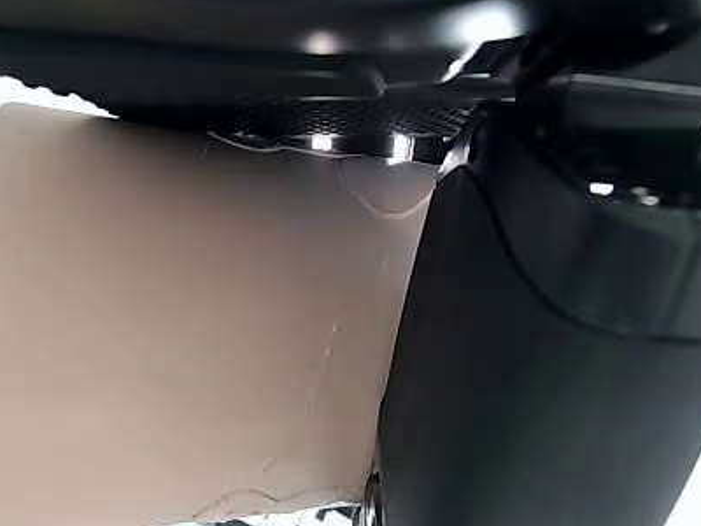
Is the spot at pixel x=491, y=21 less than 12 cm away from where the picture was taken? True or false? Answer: True
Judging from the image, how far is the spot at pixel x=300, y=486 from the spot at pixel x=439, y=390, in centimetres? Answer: 3.3
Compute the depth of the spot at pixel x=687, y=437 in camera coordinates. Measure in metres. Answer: 0.067
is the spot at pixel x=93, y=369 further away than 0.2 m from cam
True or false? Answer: False
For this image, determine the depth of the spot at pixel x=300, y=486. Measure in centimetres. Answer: 9.0
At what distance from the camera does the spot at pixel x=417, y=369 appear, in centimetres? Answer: 7.7
